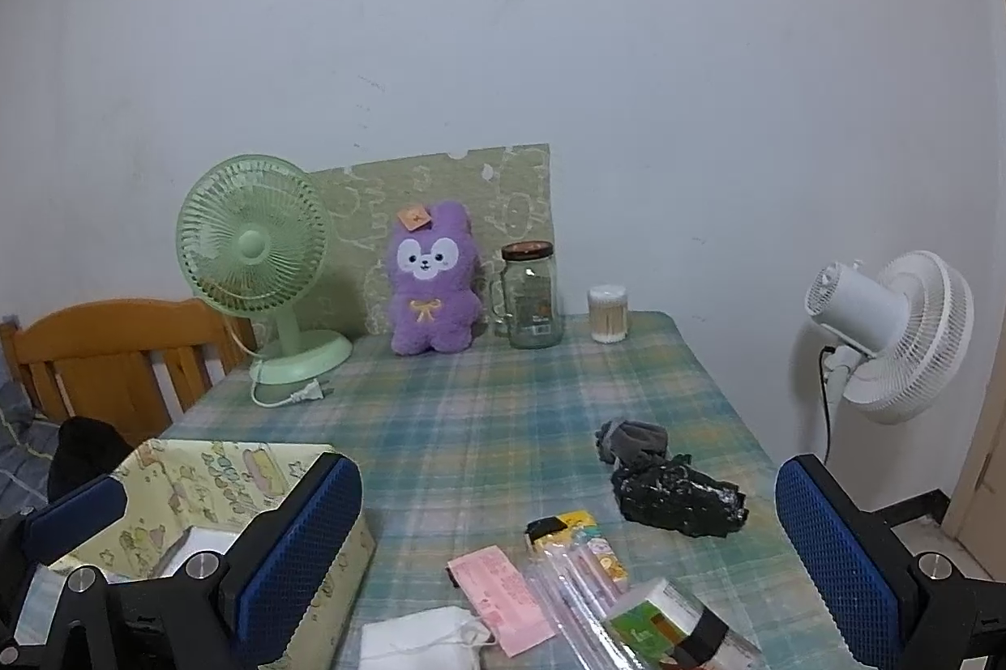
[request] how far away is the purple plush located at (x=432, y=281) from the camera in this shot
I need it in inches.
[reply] 26.9 inches.
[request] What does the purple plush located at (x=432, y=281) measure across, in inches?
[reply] 5.2 inches.
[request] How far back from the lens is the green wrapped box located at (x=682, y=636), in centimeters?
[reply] 19.5 centimeters.
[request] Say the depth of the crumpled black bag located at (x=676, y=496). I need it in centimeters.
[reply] 34.2 centimeters.
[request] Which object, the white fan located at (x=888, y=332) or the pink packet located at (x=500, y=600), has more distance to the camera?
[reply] The white fan.
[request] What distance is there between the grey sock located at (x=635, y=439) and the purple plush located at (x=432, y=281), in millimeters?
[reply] 397 millimeters.
